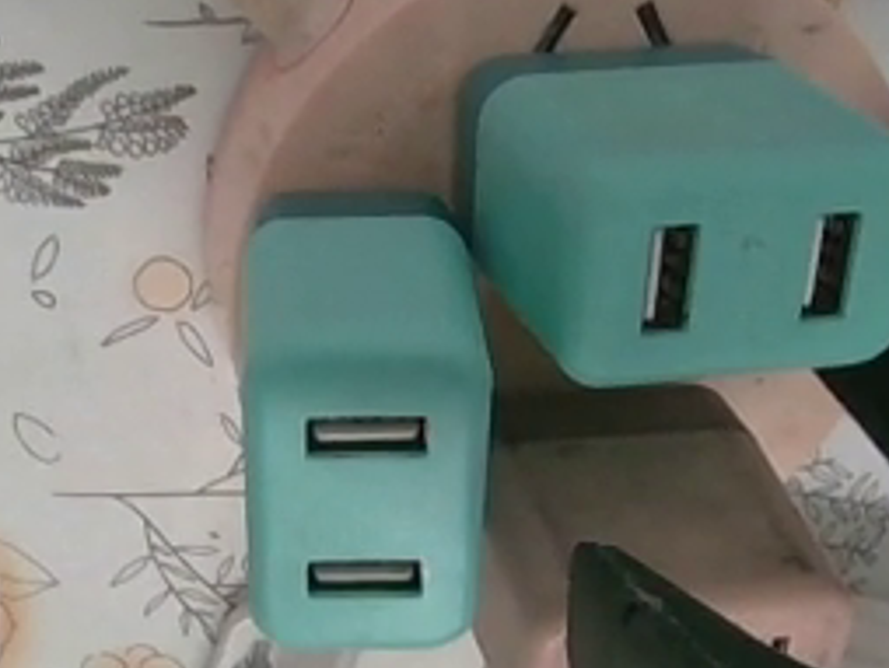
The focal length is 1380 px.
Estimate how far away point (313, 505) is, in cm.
14.7
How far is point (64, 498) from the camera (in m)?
0.232
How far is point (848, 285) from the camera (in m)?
0.147
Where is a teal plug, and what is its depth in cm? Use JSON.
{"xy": [365, 473], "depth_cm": 14.5}
